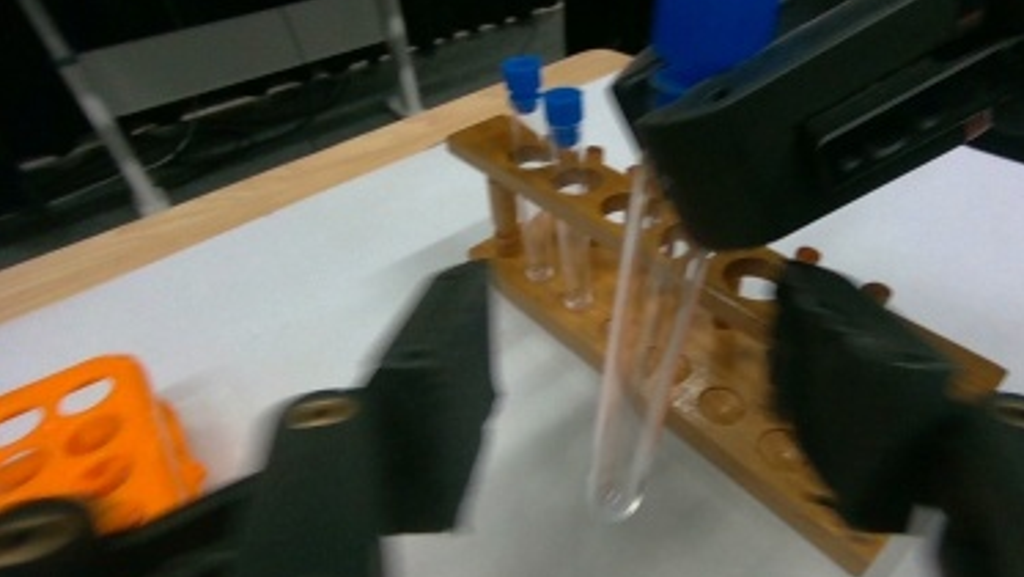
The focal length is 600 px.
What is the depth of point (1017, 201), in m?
0.379
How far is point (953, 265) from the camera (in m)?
0.335
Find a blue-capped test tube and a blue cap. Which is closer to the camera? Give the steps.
Blue-capped test tube: at (520, 67), depth ≈ 24.7 cm
Blue cap: at (717, 1), depth ≈ 7.6 cm
Comparison: 7.6 < 24.7
Answer: blue cap
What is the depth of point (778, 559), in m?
0.217
